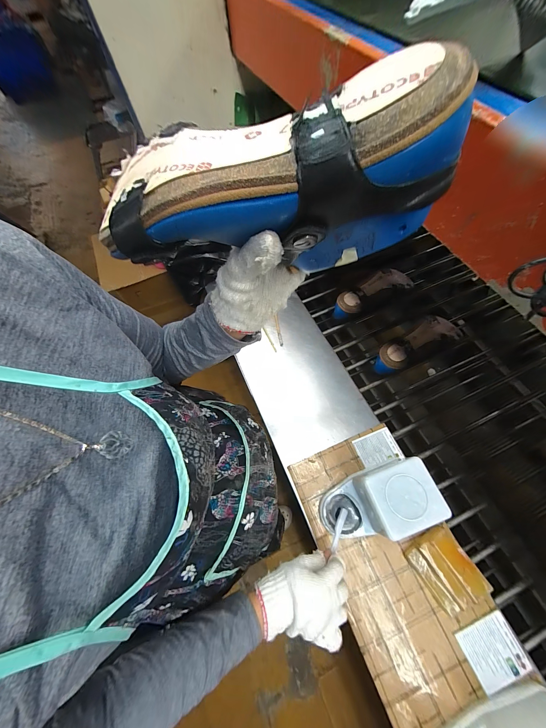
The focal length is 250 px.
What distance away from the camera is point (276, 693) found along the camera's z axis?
92.5 cm

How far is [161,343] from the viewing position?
335mm

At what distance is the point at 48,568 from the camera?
0.14m

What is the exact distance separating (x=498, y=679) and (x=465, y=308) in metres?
1.16

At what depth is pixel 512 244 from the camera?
220 millimetres

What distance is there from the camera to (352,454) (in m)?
0.53

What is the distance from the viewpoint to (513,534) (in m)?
0.81

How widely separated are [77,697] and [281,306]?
397 mm

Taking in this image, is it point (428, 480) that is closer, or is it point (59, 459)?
point (59, 459)

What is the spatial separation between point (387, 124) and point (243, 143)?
0.08 metres

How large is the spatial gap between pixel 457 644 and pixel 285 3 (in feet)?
3.33

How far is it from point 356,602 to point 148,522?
43.6cm

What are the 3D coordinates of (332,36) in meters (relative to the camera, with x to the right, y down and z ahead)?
(0.074, -0.406, 0.308)

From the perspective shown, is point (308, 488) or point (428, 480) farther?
point (308, 488)

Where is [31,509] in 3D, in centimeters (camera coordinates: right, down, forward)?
(-13.4, 8.1, 13.8)

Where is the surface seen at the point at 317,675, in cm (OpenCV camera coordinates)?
(16.8, 116.7, 92.9)

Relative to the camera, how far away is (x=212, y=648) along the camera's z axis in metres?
0.29

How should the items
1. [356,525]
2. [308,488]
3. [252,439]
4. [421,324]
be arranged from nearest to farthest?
[252,439]
[356,525]
[308,488]
[421,324]

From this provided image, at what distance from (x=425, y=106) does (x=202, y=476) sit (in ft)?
0.80

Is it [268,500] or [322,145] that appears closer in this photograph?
[322,145]

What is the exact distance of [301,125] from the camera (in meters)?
0.12

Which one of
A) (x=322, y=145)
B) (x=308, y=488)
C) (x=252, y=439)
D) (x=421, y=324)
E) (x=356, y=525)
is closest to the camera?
(x=322, y=145)

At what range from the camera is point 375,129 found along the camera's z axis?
0.12 metres
